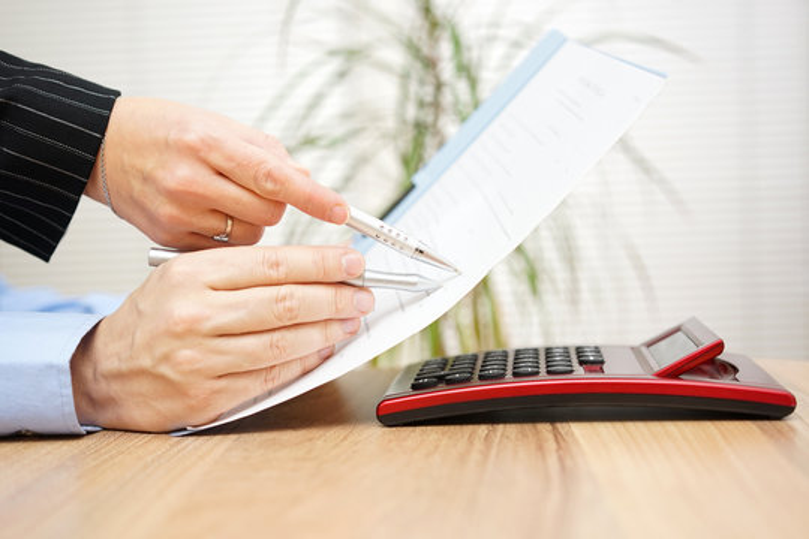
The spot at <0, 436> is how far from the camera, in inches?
21.5
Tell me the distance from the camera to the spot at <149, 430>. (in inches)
21.1
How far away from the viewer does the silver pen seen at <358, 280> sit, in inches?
20.8
